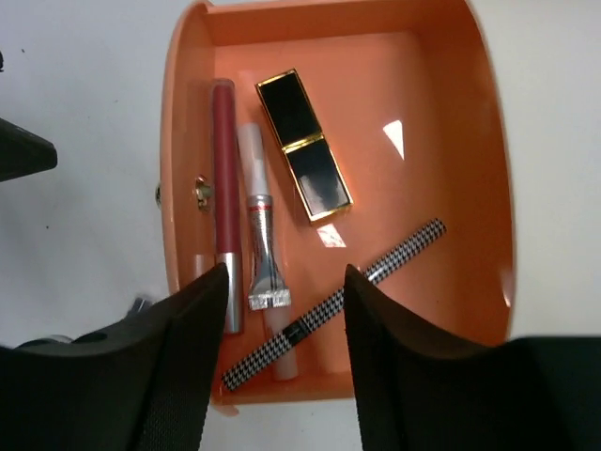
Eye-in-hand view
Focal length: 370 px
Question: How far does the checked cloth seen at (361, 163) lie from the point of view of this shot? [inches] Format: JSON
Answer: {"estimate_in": null}

Question: Give me the range from the camera to the orange drawer seen at (451, 188). [inches] Format: JSON
Answer: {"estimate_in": 7.4}

Question: Point to a black-and-gold case, then give the depth in inches. Format: JSON
Answer: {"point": [304, 146], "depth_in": 6.9}

Question: In the actual world, the silver tube seen at (260, 254) is how far from point (341, 318)? [inches] Format: JSON
Answer: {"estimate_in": 2.0}

Question: Give a pixel on a red tube, and its distance along the optical axis in inches. Format: JSON
Answer: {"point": [223, 188], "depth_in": 7.2}

